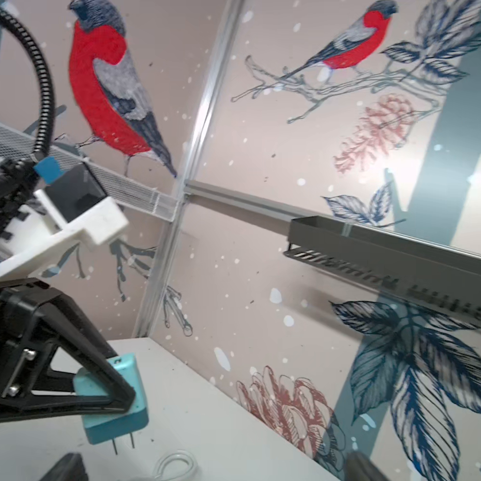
If a spotlight crossed the photo starting at the left edge, would it light the blue plug at (x=105, y=427) after or before lighting the centre?
A) before B) after
-> A
Should a centred tool travel towards or away from the left side of the frame to grab the blue plug at (x=105, y=427)?
A) towards B) away from
-> A
